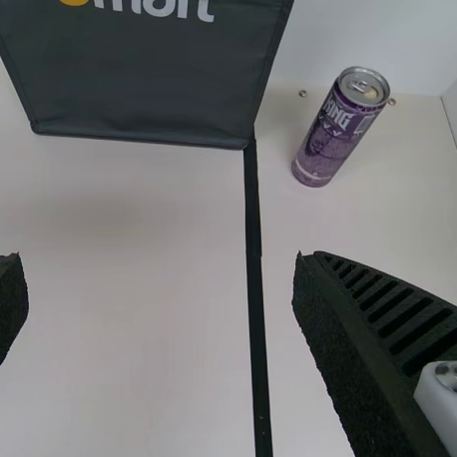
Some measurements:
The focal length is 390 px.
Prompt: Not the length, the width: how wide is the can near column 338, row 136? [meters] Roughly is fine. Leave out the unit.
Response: 0.05

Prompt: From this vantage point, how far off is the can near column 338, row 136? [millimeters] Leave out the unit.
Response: 428

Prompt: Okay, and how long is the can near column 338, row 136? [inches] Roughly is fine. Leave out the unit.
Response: 6

